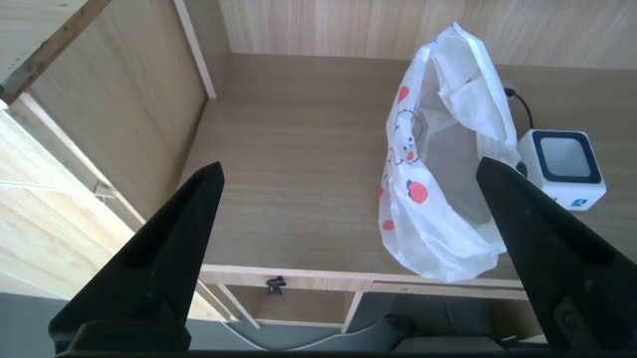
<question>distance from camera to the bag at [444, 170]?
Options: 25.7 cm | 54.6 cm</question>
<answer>54.6 cm</answer>
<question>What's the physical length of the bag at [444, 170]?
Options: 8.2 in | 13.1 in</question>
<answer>13.1 in</answer>
